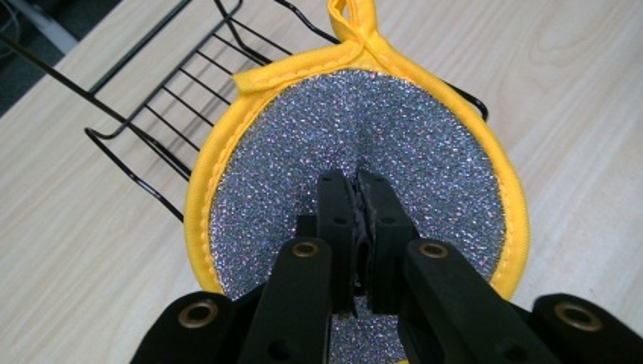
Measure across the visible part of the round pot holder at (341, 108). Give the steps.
Actual size ~ 11.2 cm
Edge pixels: (202, 149), (501, 149)
Apparent size = 501 - 202 = 299 px
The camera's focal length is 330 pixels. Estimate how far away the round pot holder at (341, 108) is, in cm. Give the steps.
Depth = focal length * actual size / apparent size = 330 * 11.2 / 299 = 12.4 cm
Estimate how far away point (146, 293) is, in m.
0.219
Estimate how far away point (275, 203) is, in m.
0.116
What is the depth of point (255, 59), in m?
0.266
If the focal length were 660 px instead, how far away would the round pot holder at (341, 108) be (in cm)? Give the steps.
Depth = focal length * actual size / apparent size = 660 * 11.2 / 299 = 24.7 cm
